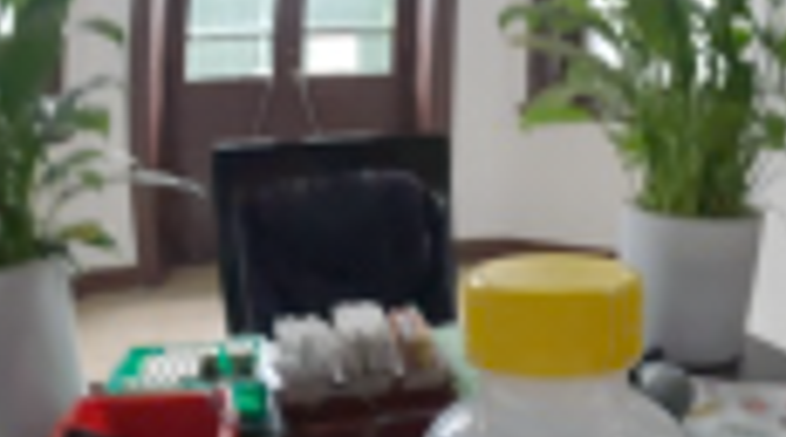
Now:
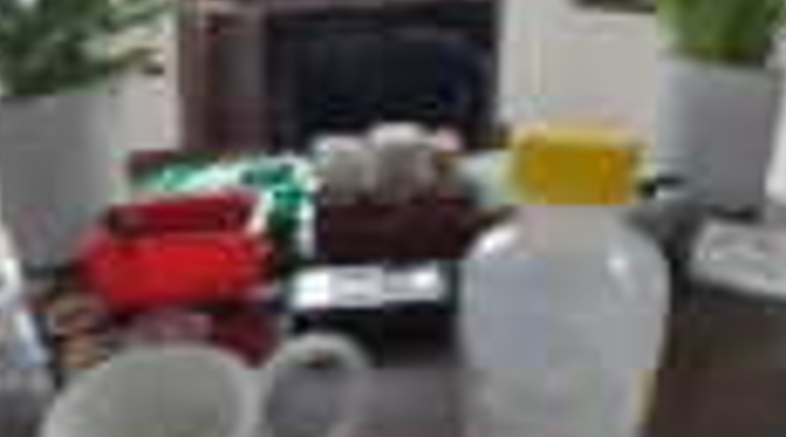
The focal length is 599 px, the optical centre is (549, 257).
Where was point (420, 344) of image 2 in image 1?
out of view
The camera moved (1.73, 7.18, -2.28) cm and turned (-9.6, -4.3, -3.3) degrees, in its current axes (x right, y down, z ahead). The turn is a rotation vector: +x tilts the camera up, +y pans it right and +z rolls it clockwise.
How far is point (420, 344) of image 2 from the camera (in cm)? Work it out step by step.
Same point in image 1: out of view, so can't triangulate
Estimated depth ≈ 37.0 cm
